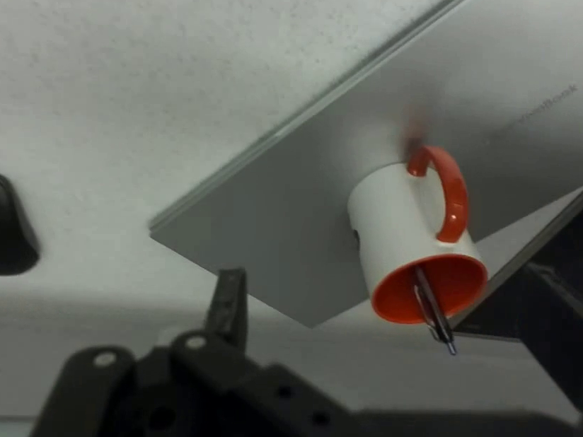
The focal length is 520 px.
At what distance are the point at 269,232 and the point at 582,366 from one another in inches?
13.40

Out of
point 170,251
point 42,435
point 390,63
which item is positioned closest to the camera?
point 42,435

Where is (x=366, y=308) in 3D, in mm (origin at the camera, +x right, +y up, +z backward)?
(87, -105, -601)

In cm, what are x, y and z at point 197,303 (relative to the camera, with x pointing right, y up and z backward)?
(-10.1, -9.1, -55.7)

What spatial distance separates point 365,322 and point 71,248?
1.118ft

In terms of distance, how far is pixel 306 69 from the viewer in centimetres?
36.3

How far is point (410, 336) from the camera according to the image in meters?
0.661

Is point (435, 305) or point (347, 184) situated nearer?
point (435, 305)

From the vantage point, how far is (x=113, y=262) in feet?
1.611

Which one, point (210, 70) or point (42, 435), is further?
point (210, 70)

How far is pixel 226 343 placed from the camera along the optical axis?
11.7 cm

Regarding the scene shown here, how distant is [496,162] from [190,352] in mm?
374

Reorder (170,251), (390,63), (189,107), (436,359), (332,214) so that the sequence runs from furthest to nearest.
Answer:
(436,359) > (170,251) > (332,214) > (189,107) > (390,63)

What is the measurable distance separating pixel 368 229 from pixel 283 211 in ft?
0.268

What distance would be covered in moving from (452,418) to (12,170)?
0.395m

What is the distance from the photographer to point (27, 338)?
531 mm

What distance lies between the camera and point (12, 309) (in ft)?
1.713

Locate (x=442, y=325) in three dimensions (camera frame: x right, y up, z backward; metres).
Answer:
(0.112, -0.080, -0.388)

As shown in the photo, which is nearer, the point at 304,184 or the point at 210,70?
the point at 210,70

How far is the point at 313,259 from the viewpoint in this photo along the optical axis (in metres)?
0.491

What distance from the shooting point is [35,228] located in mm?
444

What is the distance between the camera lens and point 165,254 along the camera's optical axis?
491mm

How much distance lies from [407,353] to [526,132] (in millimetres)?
371
